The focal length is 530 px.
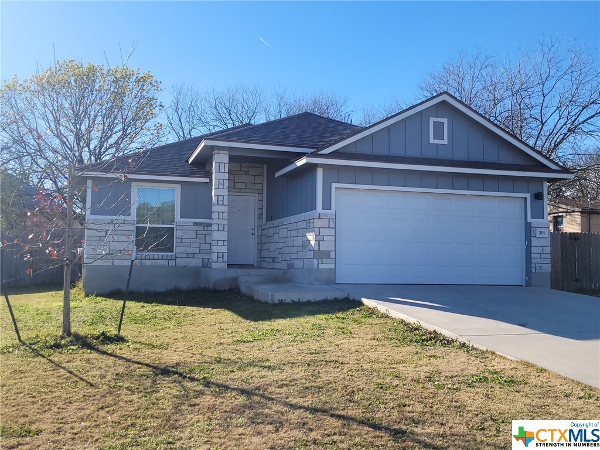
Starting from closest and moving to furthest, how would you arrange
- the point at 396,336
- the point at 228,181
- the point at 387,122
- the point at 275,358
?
1. the point at 275,358
2. the point at 396,336
3. the point at 387,122
4. the point at 228,181

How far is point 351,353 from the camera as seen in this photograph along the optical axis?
21.7 feet

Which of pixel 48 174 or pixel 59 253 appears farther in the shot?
pixel 48 174

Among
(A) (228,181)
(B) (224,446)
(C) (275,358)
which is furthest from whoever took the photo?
(A) (228,181)

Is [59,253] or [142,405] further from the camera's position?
[59,253]

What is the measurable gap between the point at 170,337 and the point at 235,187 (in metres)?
8.14

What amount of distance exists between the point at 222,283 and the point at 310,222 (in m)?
2.84

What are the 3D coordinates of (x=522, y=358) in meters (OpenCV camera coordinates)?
(2.62, 1.57, 6.27)

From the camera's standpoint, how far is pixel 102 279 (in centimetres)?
1374

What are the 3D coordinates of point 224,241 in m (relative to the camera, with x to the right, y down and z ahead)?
(-1.85, 0.41, 13.07)

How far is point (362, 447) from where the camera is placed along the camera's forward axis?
13.3 ft

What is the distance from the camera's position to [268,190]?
15539 mm

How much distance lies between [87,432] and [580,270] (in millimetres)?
15140

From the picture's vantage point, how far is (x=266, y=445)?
13.5 feet

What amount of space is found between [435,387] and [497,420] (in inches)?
33.2

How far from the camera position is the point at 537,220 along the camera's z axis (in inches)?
512

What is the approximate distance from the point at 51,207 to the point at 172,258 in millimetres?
6666

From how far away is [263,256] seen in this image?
15.5 meters

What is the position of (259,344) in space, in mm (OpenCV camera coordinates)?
(-537, 1604, 7117)

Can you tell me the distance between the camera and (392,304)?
30.5ft

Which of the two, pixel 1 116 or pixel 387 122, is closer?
pixel 387 122

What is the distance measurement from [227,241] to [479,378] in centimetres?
1017

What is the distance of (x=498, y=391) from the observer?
17.2 ft
